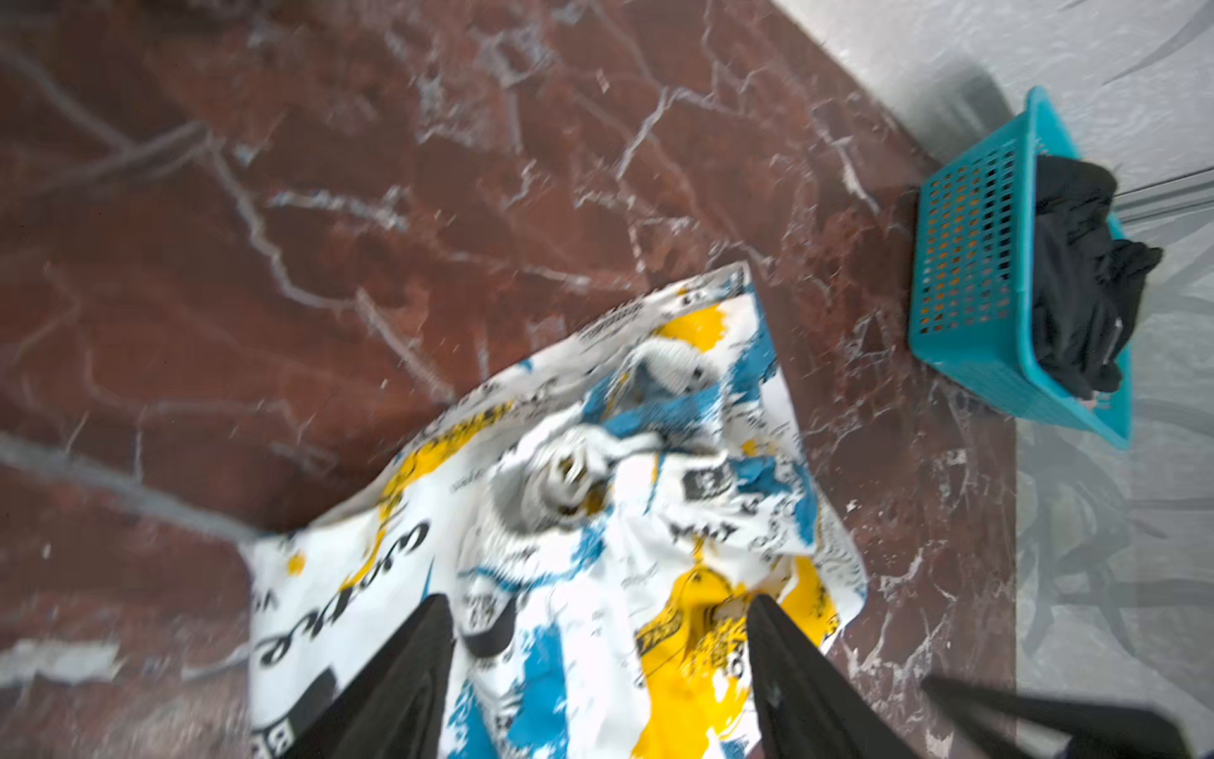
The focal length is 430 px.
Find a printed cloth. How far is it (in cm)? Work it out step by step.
Pixel: (604, 499)
Edge pixels: (250, 699), (812, 479)
Apparent size = √((812 − 250)² + (699 − 479)²) = 604 px
Physical size ≈ 27.4 cm
Distance = focal length × physical size ÷ apparent size = 430 × 27.4 ÷ 604 = 19.5 cm
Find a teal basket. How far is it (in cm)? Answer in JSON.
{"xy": [971, 296], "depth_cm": 39.9}
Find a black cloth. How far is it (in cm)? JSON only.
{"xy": [1089, 270], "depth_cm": 43.4}
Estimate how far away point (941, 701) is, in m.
0.195
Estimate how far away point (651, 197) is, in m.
0.290
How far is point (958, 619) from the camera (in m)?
0.486
